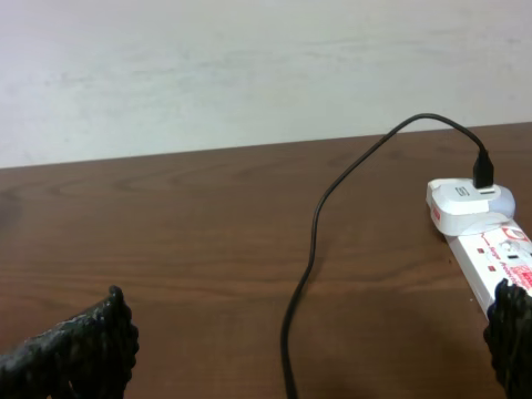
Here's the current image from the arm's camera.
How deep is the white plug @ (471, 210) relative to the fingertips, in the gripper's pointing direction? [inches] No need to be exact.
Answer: 8 in
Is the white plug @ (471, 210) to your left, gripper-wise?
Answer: No
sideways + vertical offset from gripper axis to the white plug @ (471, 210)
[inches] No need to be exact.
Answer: 6 in right / 3 in down
